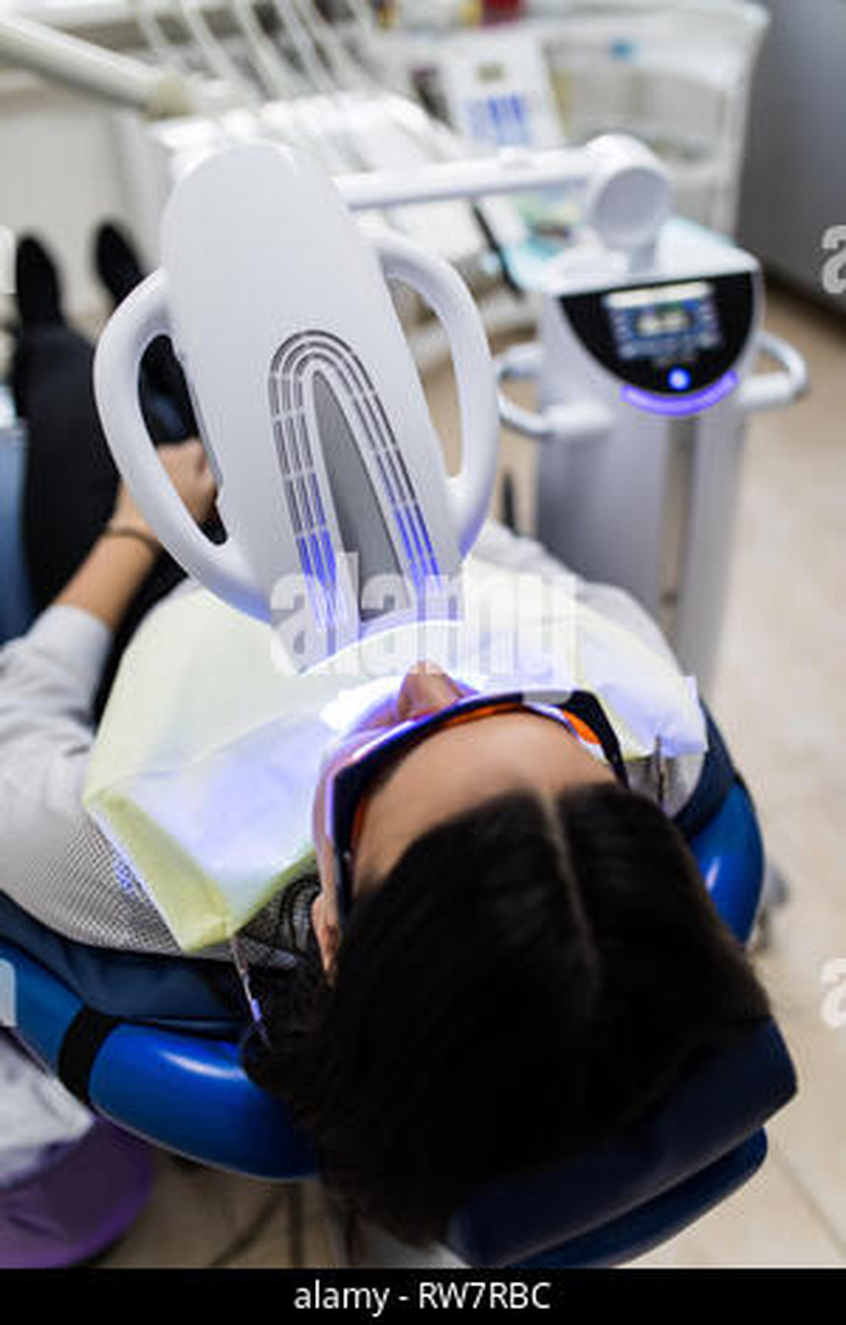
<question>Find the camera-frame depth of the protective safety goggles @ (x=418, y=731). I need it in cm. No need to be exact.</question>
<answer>Roughly 96 cm from the viewpoint.</answer>
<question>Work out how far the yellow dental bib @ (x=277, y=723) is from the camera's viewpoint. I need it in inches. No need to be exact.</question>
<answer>It's about 47 in away.</answer>
